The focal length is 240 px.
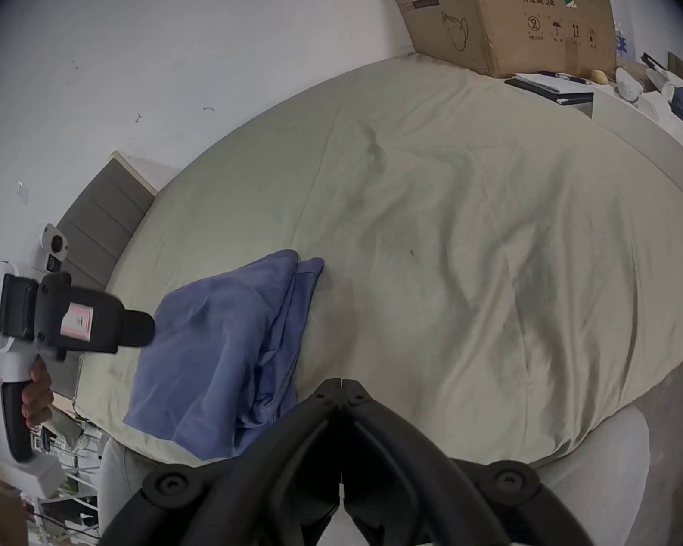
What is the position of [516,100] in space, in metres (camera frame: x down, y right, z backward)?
(-0.302, 0.306, -0.284)

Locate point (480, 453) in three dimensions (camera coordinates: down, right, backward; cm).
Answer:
(11.3, 8.9, -11.0)

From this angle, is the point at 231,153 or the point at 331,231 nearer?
the point at 331,231

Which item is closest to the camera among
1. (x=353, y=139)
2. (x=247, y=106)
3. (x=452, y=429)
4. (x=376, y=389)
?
(x=452, y=429)

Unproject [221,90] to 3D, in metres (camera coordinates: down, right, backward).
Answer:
(-0.798, -0.513, -0.790)

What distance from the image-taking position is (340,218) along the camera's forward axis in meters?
0.274

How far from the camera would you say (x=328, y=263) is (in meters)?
0.244

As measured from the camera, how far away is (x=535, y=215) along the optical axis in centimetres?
17.7

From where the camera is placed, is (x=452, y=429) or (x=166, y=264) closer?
(x=452, y=429)

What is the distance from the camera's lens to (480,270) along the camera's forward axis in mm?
177

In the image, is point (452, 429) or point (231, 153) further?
point (231, 153)

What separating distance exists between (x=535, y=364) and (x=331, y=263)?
7.77 inches

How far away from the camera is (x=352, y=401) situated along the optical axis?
0.083m

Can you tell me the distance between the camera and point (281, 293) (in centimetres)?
23.3

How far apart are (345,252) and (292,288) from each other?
6.3 cm

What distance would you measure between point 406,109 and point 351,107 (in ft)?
0.525

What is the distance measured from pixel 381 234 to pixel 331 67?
983mm

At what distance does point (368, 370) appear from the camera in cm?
17.2

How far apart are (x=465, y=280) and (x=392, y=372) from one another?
0.090 metres

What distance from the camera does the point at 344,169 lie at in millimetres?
329

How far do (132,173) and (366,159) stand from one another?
139.0 cm

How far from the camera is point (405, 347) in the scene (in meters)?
0.170

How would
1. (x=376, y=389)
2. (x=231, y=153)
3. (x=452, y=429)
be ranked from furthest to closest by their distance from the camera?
(x=231, y=153) → (x=376, y=389) → (x=452, y=429)
